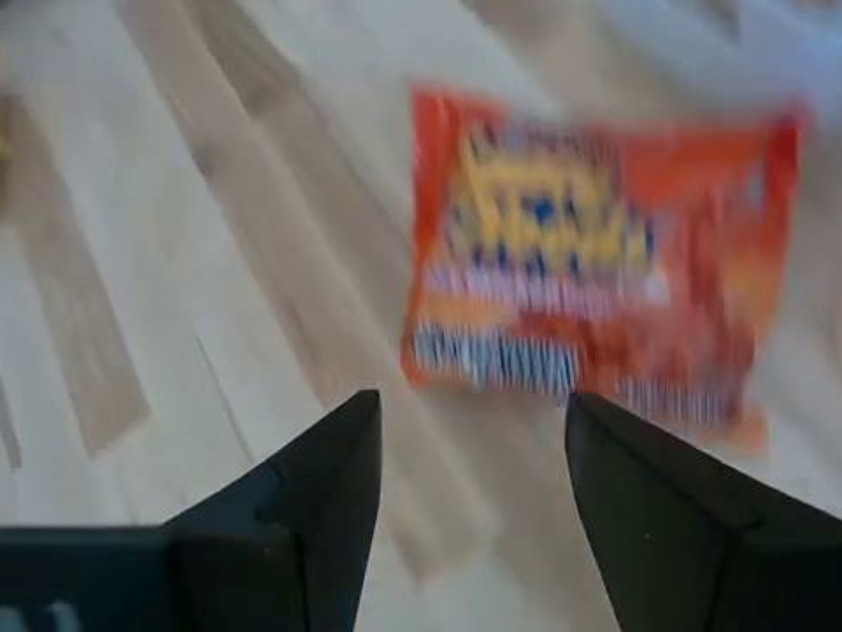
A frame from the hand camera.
Compared with the fingertips, the packet at pixel x=600, y=230 sits off to the side by 50 millimeters to the right.
For the fingertips to be even with the packet at pixel x=600, y=230, the arm must advance 99 millimeters.
Relative to where the jaws point in the wrist view, the packet at pixel x=600, y=230 is 15 millimeters up.
